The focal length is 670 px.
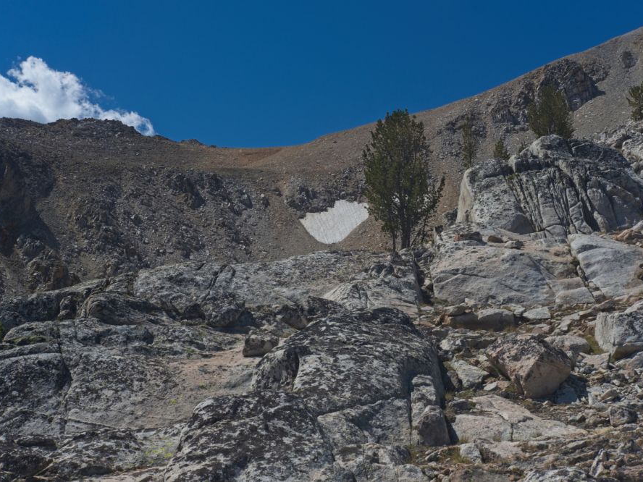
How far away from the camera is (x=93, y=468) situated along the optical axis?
913cm

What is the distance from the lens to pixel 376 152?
152 feet

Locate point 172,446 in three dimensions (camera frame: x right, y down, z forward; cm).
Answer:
(-226, 312, 1011)

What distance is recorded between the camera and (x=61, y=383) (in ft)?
41.2

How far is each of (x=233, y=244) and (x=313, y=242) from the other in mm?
9494

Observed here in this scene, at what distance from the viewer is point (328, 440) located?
9.33 meters

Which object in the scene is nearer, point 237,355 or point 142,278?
point 237,355

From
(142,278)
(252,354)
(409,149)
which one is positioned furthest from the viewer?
(409,149)

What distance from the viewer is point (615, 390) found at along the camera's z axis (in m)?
11.8

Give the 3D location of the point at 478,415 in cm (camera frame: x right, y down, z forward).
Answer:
(261, 291, 1117)

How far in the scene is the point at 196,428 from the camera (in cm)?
920

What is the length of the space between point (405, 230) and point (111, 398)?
108ft

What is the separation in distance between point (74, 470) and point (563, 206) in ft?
79.8

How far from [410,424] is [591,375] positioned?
14.0 ft

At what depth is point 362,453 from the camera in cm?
905

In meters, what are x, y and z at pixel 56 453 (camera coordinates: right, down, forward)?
(-3.81, 3.05, 9.49)

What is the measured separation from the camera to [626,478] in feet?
25.0

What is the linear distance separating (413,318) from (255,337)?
6.51 meters

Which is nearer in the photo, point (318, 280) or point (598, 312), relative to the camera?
point (598, 312)

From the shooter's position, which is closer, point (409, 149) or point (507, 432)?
point (507, 432)

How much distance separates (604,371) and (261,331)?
26.8 feet

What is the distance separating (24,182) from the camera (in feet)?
254

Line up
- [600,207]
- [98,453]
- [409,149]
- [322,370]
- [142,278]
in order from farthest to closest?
1. [409,149]
2. [600,207]
3. [142,278]
4. [322,370]
5. [98,453]
